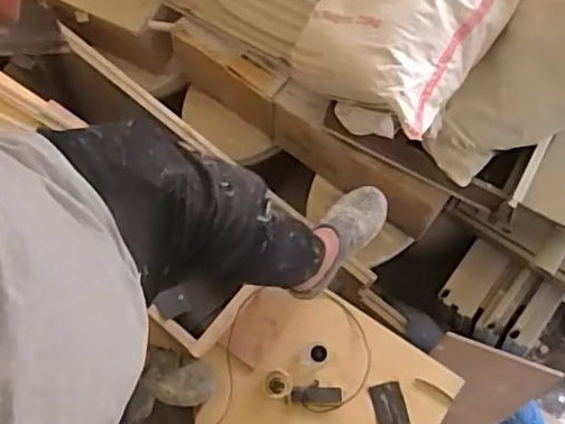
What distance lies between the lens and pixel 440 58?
47.96 inches

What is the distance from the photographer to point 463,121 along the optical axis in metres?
1.345

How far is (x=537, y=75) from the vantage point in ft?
4.165

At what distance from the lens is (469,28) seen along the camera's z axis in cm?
122.6

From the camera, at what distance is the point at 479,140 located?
1.354 meters

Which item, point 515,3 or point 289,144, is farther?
point 289,144

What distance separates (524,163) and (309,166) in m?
0.550

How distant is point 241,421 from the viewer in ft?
4.139

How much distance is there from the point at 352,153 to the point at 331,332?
444mm

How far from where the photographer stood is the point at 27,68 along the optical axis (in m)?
1.994

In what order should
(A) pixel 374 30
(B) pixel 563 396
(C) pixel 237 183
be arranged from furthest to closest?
1. (B) pixel 563 396
2. (A) pixel 374 30
3. (C) pixel 237 183

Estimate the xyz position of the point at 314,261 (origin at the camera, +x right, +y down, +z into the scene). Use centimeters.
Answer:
(5.3, 8.5, 106.9)

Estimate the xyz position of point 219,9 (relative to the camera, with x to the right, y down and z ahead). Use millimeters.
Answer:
(-160, -506, 1610)

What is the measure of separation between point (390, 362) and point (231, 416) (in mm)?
343

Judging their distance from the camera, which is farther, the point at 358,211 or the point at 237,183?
the point at 358,211

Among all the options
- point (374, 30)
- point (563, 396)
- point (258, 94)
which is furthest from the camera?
point (563, 396)

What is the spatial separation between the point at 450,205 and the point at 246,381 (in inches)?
28.15

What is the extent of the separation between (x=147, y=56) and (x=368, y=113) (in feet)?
2.767

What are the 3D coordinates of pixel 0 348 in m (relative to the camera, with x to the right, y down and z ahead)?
(-0.128, 0.062, 0.281)

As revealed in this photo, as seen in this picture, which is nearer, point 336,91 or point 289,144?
point 336,91

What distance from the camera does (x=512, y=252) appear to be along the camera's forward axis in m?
1.647

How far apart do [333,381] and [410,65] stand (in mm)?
637

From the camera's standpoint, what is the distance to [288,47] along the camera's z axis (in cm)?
156.2
